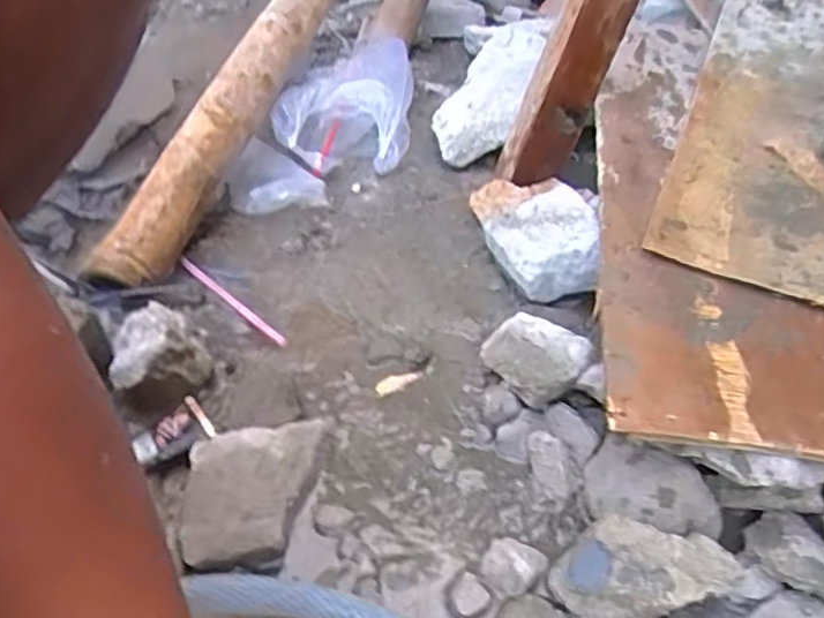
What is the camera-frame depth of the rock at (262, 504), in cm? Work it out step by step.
Opposite edges: (253, 426), (253, 566)
Real size parallel to the image plane ≈ 9.6 cm
Size in the image = 566 − 426 = 140 px
Focal length ≈ 730 px
Distance = focal length × real size / size in the image = 730 × 9.6 / 140 = 50.1 cm
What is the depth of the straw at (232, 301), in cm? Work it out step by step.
Opposite edges: (180, 258), (285, 345)
Real size parallel to the image plane ≈ 12.8 cm
Size in the image = √((285 − 180)² + (345 − 258)²) = 136 px
Distance = focal length × real size / size in the image = 730 × 12.8 / 136 = 68.7 cm
